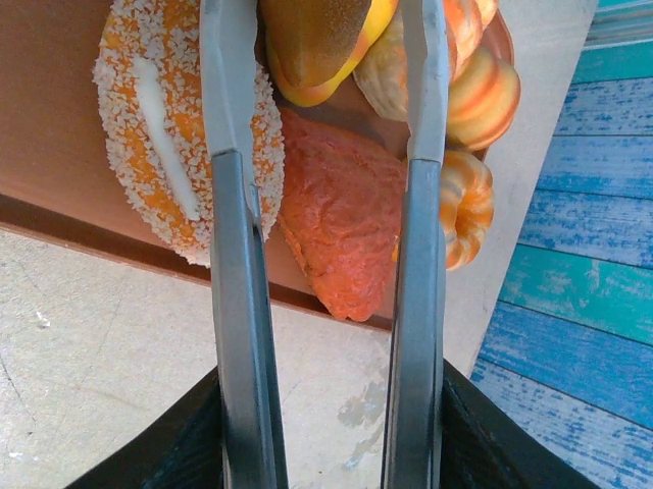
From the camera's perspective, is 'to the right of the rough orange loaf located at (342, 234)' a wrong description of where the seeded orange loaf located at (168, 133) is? yes
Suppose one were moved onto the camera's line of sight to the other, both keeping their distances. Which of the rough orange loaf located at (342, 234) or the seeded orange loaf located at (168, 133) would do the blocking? the seeded orange loaf
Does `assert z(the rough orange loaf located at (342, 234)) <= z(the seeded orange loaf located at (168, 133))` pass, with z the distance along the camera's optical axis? no
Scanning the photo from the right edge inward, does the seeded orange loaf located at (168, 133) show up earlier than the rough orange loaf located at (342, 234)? no
